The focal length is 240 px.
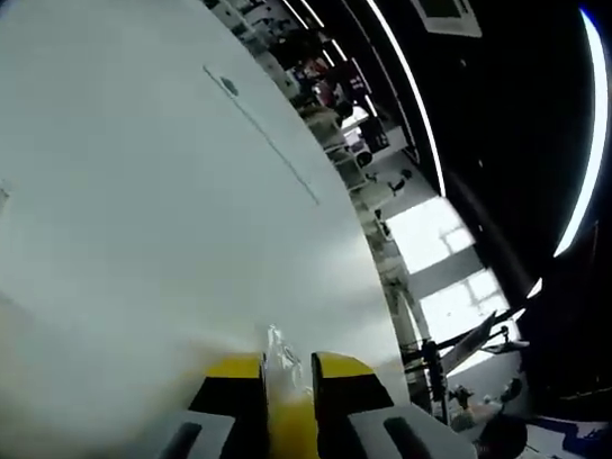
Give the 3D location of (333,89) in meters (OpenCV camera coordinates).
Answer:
(0.440, -2.097, 3.119)

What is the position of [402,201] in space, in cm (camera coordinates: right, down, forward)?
(241.0, -70.7, 561.7)

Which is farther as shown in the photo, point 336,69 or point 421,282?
point 421,282

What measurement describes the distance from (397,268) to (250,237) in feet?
15.534

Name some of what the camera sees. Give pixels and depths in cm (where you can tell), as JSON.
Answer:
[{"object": "yellow silicone block", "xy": [293, 446]}, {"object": "white table", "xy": [151, 198], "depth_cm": 9.9}]

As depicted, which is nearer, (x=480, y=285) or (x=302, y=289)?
(x=302, y=289)

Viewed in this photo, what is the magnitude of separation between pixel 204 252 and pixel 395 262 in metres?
4.788

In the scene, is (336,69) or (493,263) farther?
(493,263)

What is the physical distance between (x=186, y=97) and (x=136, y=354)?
0.661 ft

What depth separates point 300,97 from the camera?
304.0 cm

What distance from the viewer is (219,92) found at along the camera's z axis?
0.805ft

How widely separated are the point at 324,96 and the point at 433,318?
4.288m

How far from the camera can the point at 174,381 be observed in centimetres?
6.7

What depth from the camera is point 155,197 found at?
0.102 m

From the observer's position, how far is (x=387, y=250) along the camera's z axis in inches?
181.55

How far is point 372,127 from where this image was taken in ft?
11.005

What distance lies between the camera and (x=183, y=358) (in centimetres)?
7.7

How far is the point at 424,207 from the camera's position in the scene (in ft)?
17.270
